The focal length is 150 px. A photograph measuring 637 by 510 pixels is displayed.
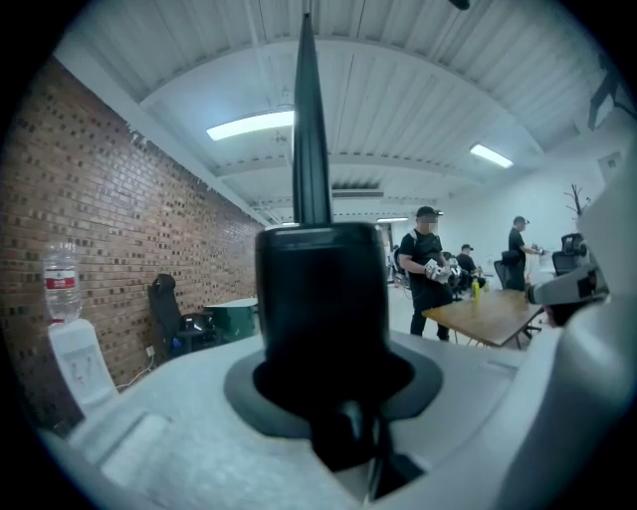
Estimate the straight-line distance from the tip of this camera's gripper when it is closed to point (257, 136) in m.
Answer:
2.249

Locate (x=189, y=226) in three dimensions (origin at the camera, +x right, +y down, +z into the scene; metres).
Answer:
(-1.600, -0.314, 1.427)

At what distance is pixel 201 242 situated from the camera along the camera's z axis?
1.642 metres

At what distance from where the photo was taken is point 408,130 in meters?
1.504

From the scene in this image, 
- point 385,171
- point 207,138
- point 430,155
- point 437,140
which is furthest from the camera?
point 385,171

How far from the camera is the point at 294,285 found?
6.2cm

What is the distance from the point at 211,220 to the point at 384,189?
3.486 m

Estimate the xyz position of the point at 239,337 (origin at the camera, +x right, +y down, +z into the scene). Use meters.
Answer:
(-1.036, 1.040, 1.561)

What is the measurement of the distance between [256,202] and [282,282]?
12.434 feet

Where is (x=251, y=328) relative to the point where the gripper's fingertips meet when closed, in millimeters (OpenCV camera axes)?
(-902, 881, 1525)

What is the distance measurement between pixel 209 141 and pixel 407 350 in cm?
247.5

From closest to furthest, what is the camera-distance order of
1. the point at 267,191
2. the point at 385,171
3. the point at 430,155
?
1. the point at 430,155
2. the point at 385,171
3. the point at 267,191

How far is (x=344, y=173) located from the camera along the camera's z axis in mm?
2568

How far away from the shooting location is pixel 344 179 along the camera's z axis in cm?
276.6

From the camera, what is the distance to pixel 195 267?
1.512m

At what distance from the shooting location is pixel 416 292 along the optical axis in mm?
1300

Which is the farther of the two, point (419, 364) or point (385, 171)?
point (385, 171)

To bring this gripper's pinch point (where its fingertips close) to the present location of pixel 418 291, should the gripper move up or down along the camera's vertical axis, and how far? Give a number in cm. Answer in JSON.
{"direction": "down", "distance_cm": 31.8}

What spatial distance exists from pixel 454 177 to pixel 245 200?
438.6cm

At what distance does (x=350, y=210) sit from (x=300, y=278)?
438.7 centimetres

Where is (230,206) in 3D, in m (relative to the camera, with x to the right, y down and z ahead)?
(-1.672, -0.830, 2.377)

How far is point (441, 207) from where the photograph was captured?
11.275ft

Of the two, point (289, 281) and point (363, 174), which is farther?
point (363, 174)

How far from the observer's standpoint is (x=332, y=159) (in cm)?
202.1

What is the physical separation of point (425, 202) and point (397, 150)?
250.9 cm

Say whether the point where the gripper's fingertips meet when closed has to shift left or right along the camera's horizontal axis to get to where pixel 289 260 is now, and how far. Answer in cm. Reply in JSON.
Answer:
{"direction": "left", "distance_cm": 2.2}

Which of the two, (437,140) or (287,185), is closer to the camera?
(437,140)
